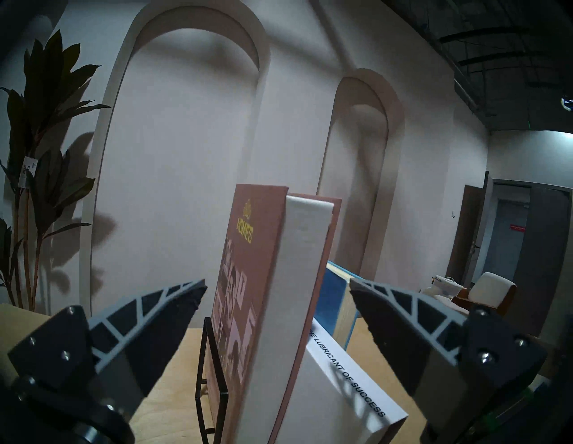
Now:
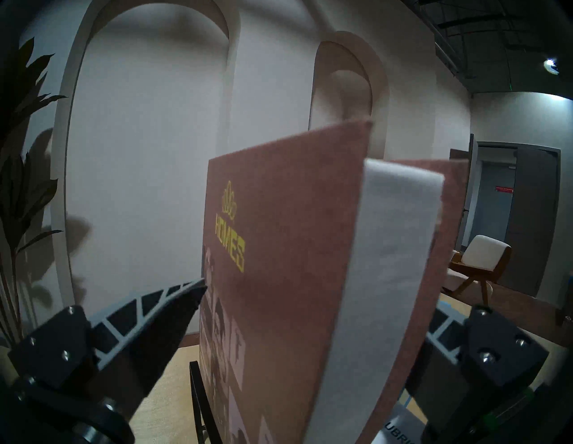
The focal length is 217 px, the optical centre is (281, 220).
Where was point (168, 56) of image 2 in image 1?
[204, 81]
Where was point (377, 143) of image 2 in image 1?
[388, 176]
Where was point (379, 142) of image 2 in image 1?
[391, 175]
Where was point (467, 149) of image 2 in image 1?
[481, 186]
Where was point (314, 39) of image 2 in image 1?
[336, 75]
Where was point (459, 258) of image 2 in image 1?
[466, 294]
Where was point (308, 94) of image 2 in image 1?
[327, 126]
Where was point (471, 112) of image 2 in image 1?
[489, 149]
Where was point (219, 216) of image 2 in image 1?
[240, 218]
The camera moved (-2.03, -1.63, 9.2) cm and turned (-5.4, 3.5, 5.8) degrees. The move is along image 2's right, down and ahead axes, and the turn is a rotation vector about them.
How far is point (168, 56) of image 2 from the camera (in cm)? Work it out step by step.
Same point in image 1: (204, 81)
Lens distortion: too large to triangulate
Depth by eye ≈ 101.9 cm
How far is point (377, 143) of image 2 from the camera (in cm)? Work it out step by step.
Same point in image 1: (388, 176)
Lens distortion: small
With the camera's turn undone = (388, 176) rotated by (5.4, -3.5, -5.8) degrees = (369, 146)
Parallax in x = 369 - 377 = -8 px, too small to triangulate
Depth by eye ≈ 176.4 cm
